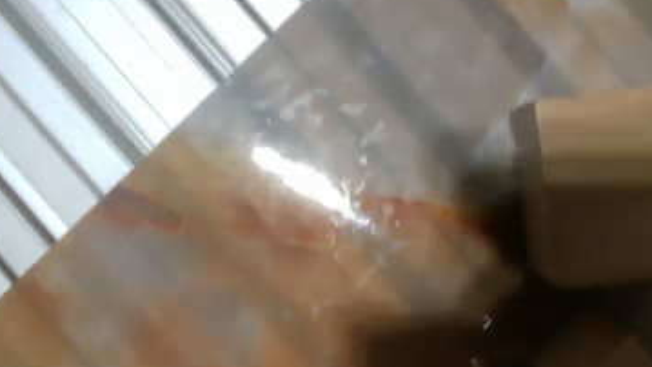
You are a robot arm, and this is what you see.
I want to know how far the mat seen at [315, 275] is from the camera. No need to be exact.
31 centimetres

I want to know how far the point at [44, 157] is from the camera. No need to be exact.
32 centimetres

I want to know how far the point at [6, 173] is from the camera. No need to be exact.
32 centimetres

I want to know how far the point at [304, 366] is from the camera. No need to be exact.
31 centimetres

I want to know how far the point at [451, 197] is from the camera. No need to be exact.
31 centimetres

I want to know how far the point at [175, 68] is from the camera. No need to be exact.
32 centimetres

